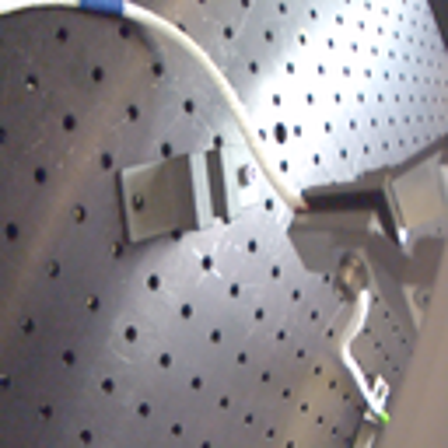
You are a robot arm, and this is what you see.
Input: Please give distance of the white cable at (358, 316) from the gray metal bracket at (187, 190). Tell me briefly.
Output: Roughly 18 centimeters.
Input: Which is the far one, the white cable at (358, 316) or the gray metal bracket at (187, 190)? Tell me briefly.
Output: Looks like the white cable.
